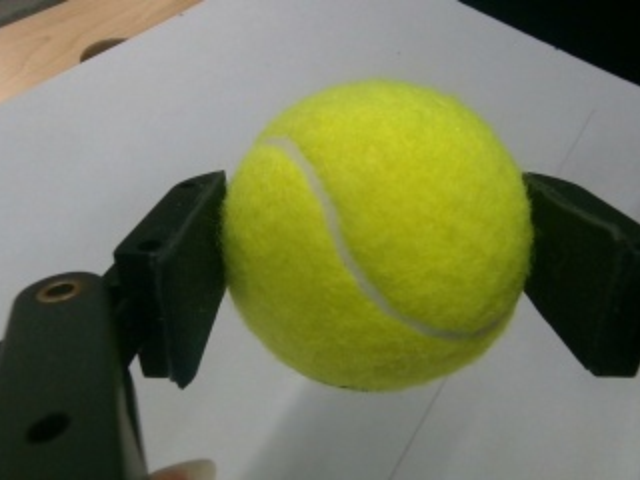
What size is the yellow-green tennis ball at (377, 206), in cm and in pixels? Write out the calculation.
True size ≈ 6.5 cm
Opposite edges: (377, 81), (377, 389)
Size in pixels = 389 - 81 = 308 px
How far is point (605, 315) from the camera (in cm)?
7.9
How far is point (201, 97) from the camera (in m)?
0.28
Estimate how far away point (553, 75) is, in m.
0.35
